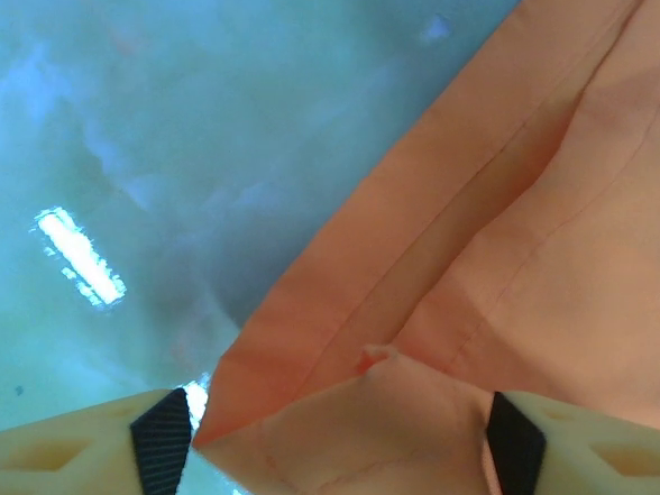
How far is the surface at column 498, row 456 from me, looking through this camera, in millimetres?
89 millimetres.
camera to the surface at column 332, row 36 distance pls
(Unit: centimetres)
10.6 centimetres.
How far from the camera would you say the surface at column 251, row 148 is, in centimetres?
10.8 centimetres.
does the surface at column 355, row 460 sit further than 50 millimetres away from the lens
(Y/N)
Y.
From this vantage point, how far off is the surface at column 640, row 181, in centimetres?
12.3 centimetres.
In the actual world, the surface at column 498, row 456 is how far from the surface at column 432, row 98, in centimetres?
8.4 centimetres.
